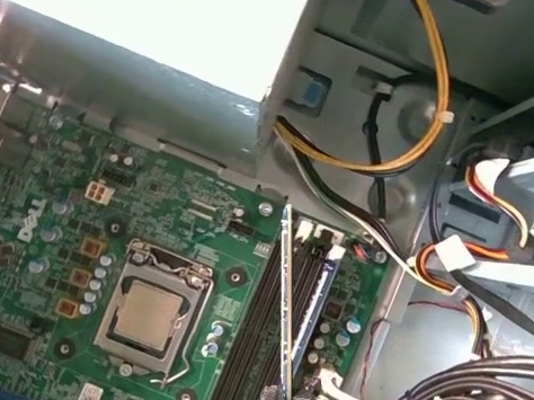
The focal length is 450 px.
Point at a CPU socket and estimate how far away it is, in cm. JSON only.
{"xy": [151, 320], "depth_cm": 25.1}
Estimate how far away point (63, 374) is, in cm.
25.5
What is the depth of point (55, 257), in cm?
25.7
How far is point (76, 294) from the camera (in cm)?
25.6
